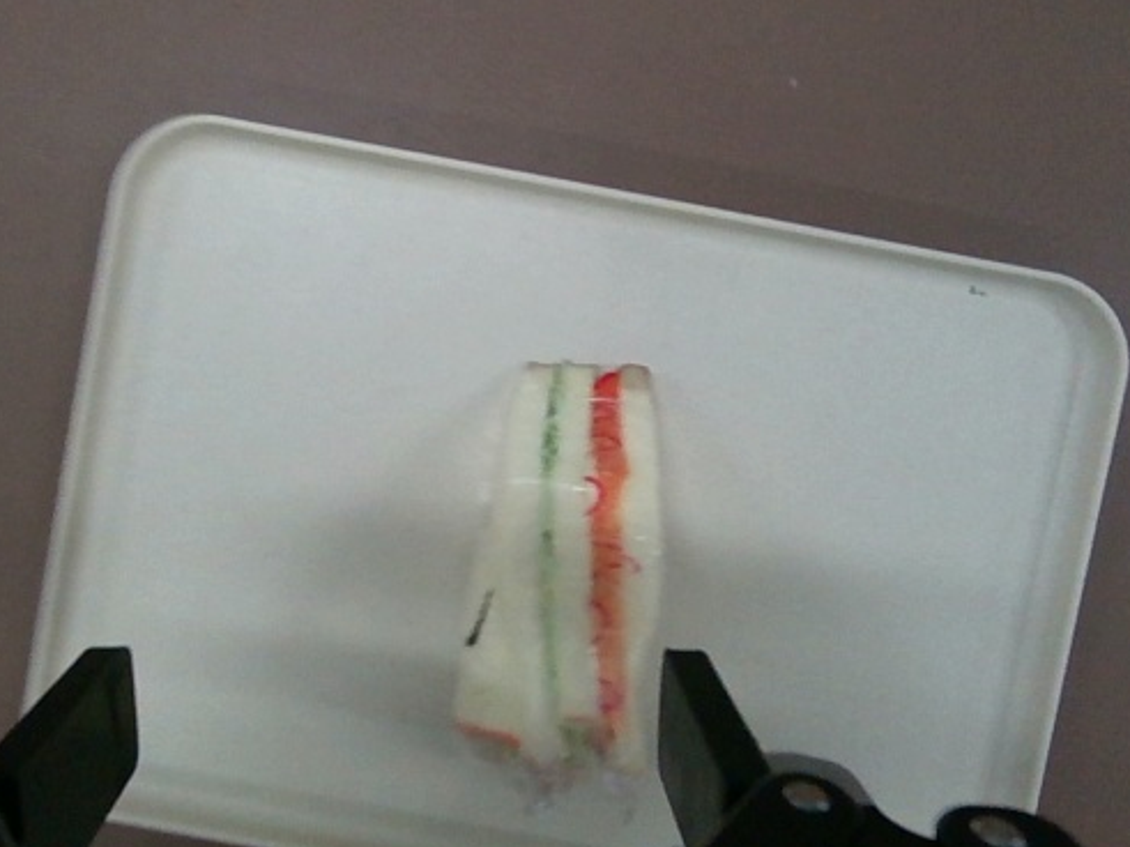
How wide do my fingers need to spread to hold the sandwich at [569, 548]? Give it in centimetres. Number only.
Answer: 6.4
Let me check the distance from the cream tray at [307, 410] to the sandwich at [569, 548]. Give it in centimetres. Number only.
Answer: 11.3
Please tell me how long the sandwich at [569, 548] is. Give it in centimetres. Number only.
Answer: 14.1
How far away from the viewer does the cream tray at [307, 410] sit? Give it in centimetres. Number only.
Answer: 33.9
